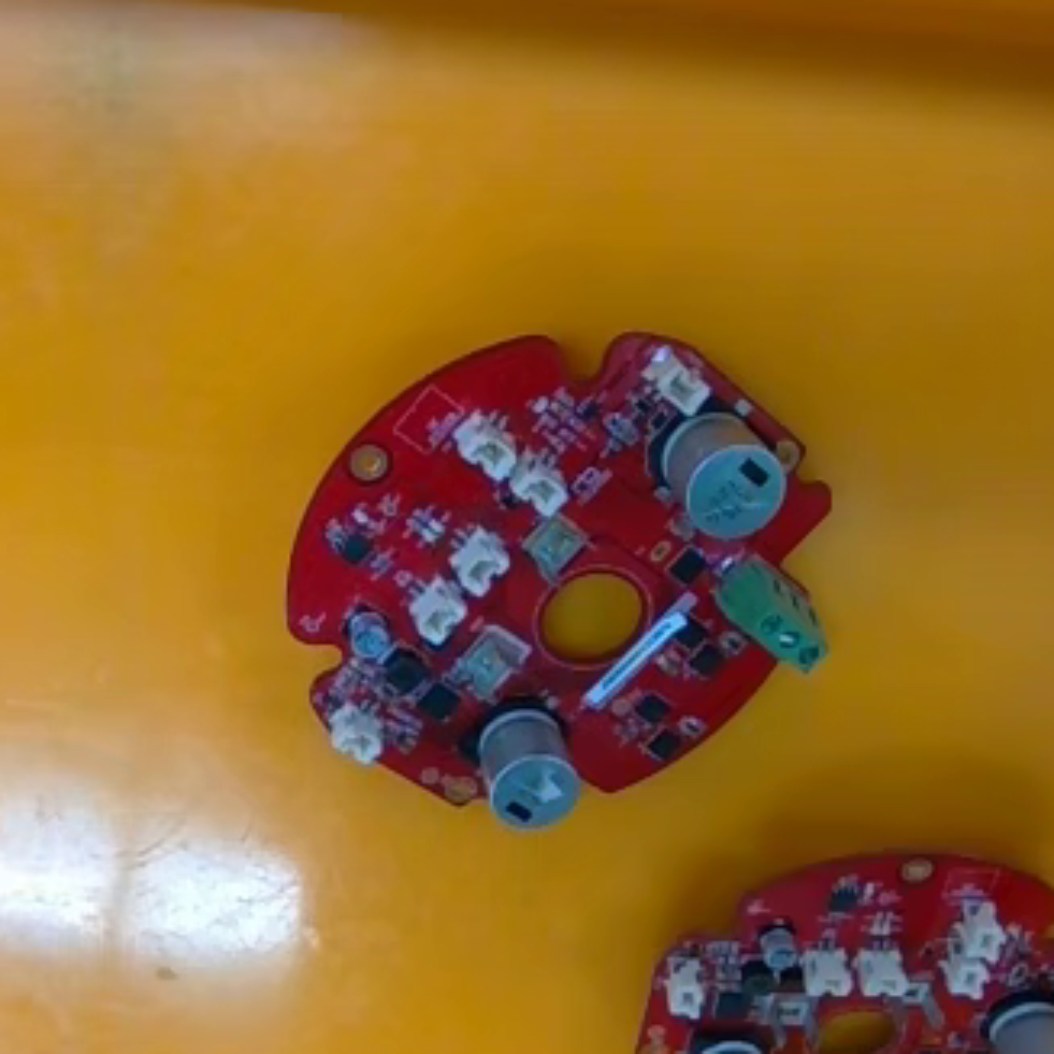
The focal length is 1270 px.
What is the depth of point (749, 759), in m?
0.245
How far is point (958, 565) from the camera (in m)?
0.230
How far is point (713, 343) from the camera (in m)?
0.211
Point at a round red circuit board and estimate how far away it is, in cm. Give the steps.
Position in the image: (433, 591)
Edges: (361, 758), (733, 387)
Span in the image = sqrt((733 - 361)^2 + (758 - 387)^2) = 525 px
True span: about 8.9 cm
Distance from the camera = focal length * true span / span in the image = 1270 * 8.9 / 525 = 21.5 cm
